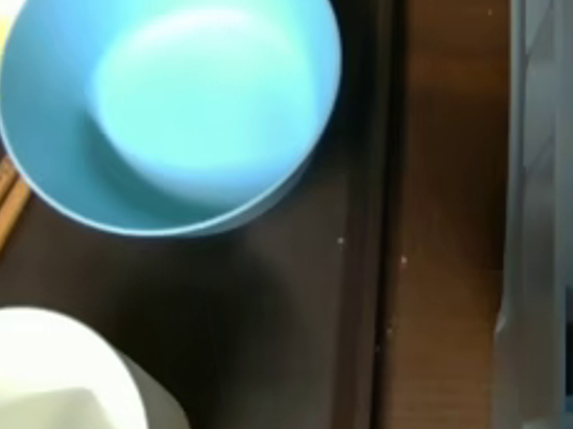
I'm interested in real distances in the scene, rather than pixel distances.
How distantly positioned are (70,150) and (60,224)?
0.032m

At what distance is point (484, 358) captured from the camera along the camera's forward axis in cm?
27.7

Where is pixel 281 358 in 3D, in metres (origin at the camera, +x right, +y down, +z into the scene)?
(-0.001, 0.051, 0.287)

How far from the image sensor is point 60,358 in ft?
0.820

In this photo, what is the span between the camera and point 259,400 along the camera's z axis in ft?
0.933

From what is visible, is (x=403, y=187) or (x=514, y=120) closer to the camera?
(x=514, y=120)

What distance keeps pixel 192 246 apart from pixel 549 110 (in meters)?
0.148

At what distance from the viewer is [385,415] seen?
27.8cm

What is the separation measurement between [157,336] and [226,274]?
1.31 inches

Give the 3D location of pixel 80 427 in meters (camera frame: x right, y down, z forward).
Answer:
(-0.070, 0.073, 0.283)

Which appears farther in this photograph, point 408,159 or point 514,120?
point 408,159

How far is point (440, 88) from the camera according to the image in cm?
31.0

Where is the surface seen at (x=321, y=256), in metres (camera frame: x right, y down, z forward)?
(0.013, 0.015, 0.296)

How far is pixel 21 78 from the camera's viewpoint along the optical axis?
0.937 ft

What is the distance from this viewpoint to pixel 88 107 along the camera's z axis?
1.033ft

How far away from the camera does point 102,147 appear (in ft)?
1.029

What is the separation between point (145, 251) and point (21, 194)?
0.053 m

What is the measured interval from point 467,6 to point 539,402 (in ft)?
0.591

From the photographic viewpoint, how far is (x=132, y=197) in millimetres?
303

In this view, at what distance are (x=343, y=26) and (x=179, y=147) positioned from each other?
0.081m
